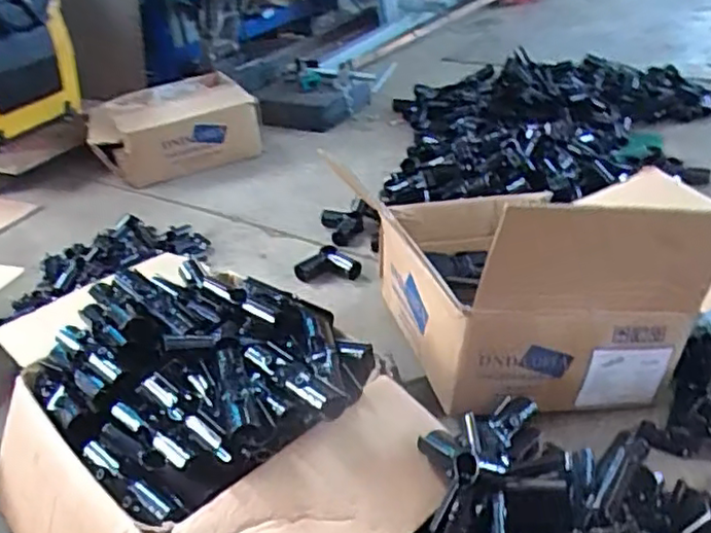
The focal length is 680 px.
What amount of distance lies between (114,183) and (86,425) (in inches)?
38.80

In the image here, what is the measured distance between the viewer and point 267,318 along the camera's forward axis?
74.4 centimetres

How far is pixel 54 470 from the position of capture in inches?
25.80

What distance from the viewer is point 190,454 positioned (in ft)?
1.987

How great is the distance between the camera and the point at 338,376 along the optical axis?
2.260 feet

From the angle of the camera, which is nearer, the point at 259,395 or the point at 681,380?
the point at 259,395

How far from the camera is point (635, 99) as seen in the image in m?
1.574

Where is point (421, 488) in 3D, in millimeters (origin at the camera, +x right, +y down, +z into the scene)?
(58, 198, 607)

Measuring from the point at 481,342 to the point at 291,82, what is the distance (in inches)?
51.50

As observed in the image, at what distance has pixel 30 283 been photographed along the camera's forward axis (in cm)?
114.1

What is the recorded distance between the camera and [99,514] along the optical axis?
59.4 cm

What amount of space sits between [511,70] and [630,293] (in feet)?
3.326

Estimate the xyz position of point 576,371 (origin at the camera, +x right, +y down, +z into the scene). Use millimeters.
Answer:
(248, 119, 774)

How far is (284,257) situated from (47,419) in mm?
575

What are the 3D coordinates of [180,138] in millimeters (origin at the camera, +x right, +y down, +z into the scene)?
(-396, -290, 1519)

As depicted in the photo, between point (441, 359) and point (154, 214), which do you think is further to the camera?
point (154, 214)

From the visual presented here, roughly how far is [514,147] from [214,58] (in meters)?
1.163

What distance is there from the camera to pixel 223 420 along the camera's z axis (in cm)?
60.6

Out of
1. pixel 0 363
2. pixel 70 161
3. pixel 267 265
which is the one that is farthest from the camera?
pixel 70 161

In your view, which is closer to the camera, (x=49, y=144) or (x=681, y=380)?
(x=681, y=380)

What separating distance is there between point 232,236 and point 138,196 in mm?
354

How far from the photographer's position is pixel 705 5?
2423mm

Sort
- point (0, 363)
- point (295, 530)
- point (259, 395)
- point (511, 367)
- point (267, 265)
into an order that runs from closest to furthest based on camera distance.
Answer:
1. point (295, 530)
2. point (259, 395)
3. point (511, 367)
4. point (0, 363)
5. point (267, 265)
